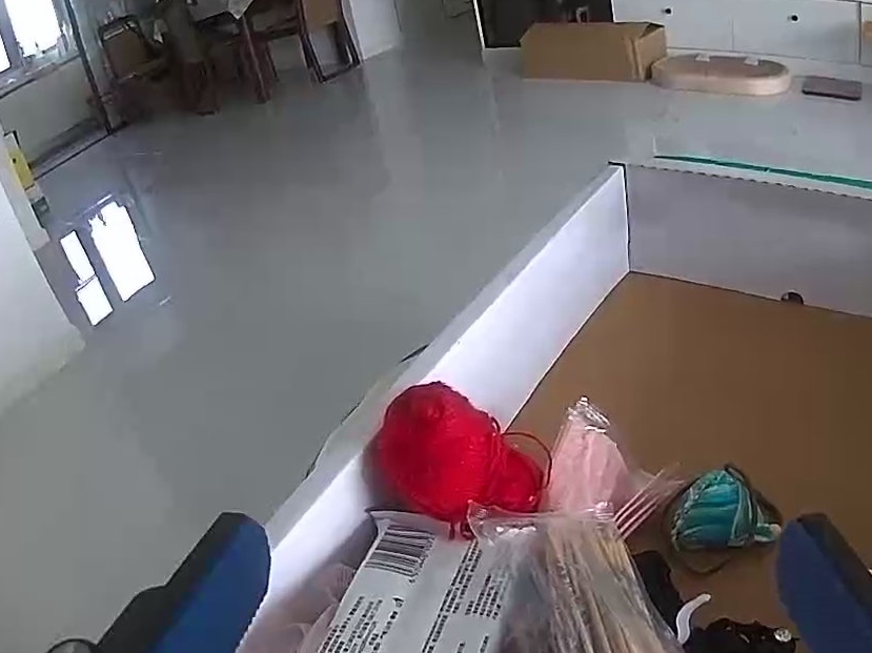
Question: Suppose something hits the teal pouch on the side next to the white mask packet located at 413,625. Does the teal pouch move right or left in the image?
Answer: right

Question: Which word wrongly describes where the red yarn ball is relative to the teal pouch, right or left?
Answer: right

